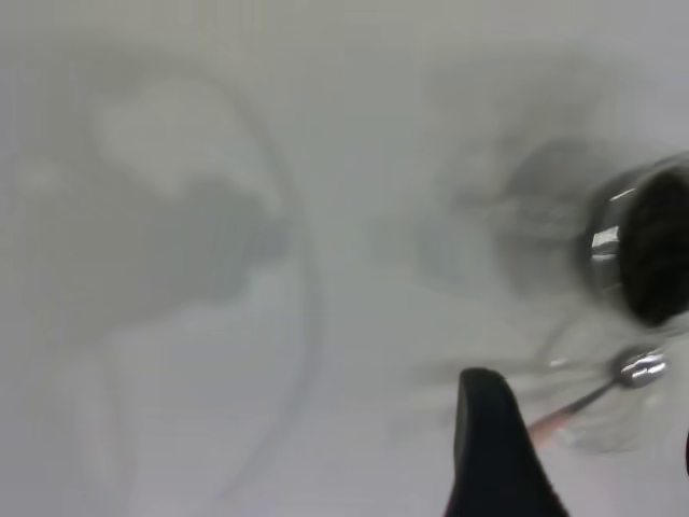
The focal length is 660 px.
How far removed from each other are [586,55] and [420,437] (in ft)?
0.797

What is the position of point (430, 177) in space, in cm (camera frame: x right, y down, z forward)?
(4.3, -4.9, 36.5)

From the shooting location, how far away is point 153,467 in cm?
33.5

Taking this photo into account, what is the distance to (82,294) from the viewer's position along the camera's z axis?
0.312 metres

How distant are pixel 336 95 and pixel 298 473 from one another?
204 millimetres

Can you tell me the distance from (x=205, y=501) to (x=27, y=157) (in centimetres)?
19.1

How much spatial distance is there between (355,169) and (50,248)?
0.504ft

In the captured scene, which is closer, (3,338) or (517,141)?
(3,338)

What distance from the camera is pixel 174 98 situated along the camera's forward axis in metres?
0.315

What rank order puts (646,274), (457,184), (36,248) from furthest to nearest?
(457,184)
(646,274)
(36,248)

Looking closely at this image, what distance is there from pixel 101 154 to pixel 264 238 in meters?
0.086

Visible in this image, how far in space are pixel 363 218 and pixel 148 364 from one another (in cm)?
13.3

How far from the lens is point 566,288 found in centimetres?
40.2

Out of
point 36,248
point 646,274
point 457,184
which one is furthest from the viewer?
point 457,184

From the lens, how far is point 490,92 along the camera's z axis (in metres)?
0.370

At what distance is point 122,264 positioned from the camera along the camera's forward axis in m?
0.316

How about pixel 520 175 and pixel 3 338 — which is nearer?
pixel 3 338

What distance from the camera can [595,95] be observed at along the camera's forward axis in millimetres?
393

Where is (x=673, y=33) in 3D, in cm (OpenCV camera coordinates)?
(19.6, -14.2, 40.7)

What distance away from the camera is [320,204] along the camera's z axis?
1.131ft

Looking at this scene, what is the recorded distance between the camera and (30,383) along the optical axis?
31.1cm

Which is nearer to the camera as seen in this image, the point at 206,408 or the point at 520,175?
the point at 206,408

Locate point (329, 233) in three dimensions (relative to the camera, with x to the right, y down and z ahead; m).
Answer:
(-0.012, -0.018, 0.349)
